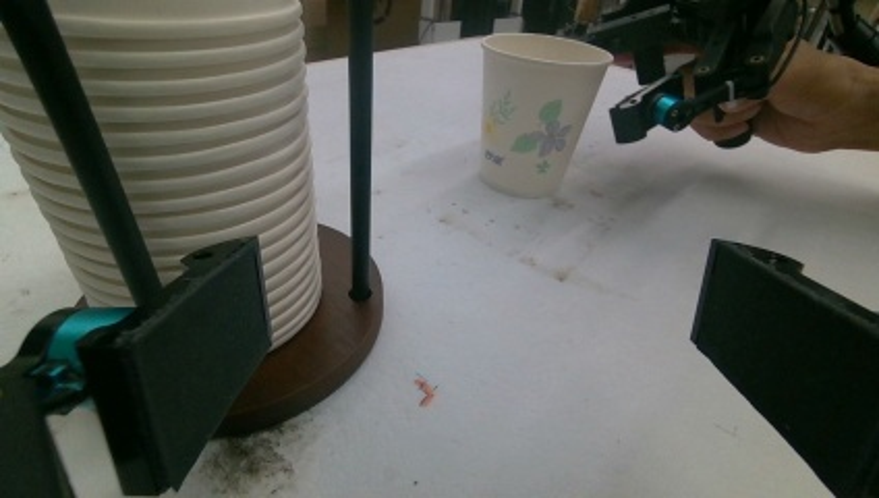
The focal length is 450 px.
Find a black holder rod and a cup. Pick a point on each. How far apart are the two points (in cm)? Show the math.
Black holder rod: at (52, 86), depth ~ 7.4 cm
Cup: at (544, 69), depth ~ 22.3 cm
Difference in the image plane ~ 13.2 cm
Depth difference = 22.3 - 7.4 = 14.9 cm
Distance = sqrt(difference in the image plane**2 + depth difference**2) = sqrt(13.2**2 + 14.9**2) = 19.9 cm
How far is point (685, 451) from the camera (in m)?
0.143
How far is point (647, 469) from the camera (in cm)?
13.6
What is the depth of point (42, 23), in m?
0.070
